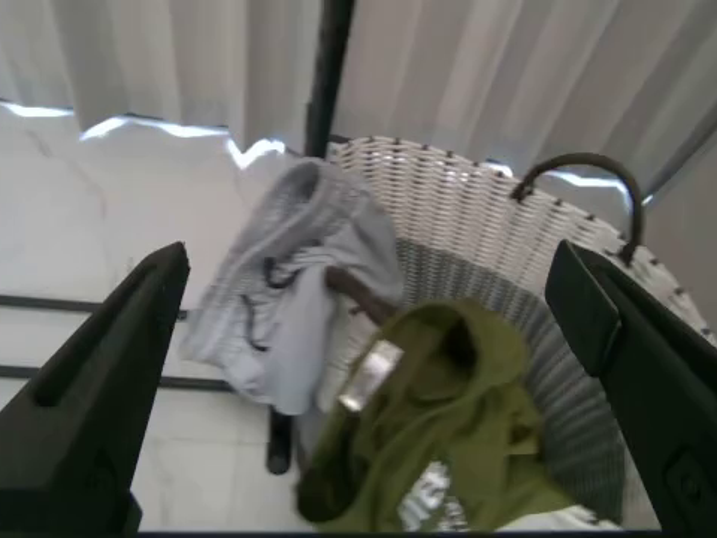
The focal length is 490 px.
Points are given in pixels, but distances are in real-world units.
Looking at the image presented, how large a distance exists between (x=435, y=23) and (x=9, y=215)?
1.039m

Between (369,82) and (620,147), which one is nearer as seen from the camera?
(369,82)

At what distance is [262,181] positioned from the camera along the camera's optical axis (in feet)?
3.996

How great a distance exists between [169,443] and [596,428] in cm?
60.1

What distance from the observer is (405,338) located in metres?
0.325

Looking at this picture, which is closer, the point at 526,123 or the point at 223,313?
the point at 223,313

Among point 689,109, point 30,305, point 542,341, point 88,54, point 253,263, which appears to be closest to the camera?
point 253,263

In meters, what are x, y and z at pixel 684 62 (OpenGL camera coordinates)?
(0.813, 0.517, -1.234)

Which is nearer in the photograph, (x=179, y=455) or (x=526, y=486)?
(x=526, y=486)

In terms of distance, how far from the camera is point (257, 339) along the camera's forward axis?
416mm

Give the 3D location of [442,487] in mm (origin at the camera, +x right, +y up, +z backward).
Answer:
(57, -148, -327)

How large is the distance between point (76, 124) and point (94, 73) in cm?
14.9

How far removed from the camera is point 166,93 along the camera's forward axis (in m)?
1.241

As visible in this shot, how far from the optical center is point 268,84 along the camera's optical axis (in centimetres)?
119.1

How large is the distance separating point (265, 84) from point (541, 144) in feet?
2.518

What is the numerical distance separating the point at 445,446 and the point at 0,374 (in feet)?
2.504

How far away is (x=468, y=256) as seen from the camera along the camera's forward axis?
2.215 ft

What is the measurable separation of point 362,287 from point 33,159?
1.107 meters

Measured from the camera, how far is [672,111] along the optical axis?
132.8 centimetres

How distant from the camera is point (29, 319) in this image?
820 millimetres

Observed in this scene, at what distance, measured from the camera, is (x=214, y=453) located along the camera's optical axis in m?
0.740

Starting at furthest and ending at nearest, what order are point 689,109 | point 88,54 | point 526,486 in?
point 689,109 → point 88,54 → point 526,486

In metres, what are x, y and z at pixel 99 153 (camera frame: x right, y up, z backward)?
(-0.645, 0.289, -1.163)
